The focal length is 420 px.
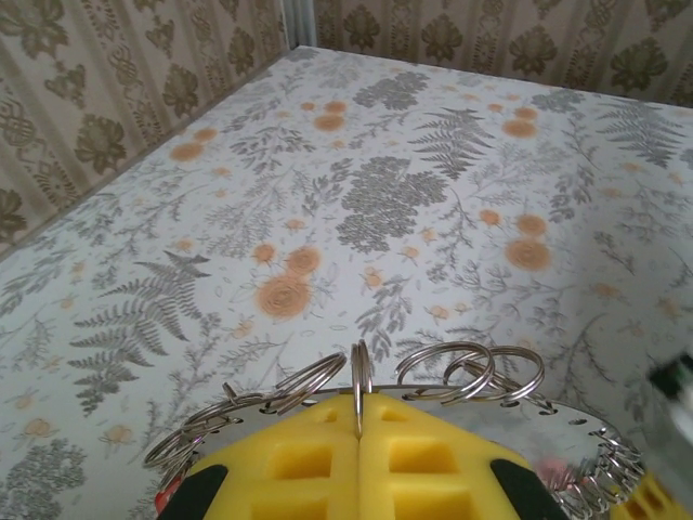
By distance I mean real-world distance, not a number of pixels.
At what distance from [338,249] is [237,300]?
0.10m

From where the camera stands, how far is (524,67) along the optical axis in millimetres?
642

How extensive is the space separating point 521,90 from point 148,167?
1.652 feet

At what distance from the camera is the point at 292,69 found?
2.171ft

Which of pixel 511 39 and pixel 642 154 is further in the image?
pixel 511 39

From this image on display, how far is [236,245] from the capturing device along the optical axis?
40.2 cm

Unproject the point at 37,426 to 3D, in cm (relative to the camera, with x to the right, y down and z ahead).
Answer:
(-21.7, 11.5, 28.9)

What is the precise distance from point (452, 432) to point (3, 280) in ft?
1.50

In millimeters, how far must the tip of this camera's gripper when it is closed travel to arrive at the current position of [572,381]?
260

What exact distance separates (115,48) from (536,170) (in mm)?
495

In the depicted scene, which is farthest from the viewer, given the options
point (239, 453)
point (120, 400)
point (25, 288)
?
point (25, 288)

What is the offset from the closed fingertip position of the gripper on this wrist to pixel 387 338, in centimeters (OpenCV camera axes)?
(2.7, 2.6, 23.2)

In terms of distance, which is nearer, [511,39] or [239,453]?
[239,453]

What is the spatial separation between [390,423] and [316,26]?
819mm

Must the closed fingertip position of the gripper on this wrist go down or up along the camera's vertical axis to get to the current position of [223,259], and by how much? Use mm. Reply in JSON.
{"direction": "up", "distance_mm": 35}

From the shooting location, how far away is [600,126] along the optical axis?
0.52m

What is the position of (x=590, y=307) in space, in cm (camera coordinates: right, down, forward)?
(19.4, 3.7, 33.7)

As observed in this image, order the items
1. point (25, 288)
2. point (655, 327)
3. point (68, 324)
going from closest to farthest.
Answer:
1. point (655, 327)
2. point (68, 324)
3. point (25, 288)

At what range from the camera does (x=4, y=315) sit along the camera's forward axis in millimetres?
355

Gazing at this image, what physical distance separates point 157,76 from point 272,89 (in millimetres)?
157

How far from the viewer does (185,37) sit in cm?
56.0

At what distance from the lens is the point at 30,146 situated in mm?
428

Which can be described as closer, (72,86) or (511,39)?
(72,86)

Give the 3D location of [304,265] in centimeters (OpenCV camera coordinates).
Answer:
(-4.1, 0.5, 38.0)

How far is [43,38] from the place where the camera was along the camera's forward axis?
0.41 meters

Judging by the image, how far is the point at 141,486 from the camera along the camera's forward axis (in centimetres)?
26.1

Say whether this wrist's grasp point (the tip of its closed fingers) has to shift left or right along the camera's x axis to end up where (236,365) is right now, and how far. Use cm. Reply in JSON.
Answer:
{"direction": "left", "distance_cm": 8.7}
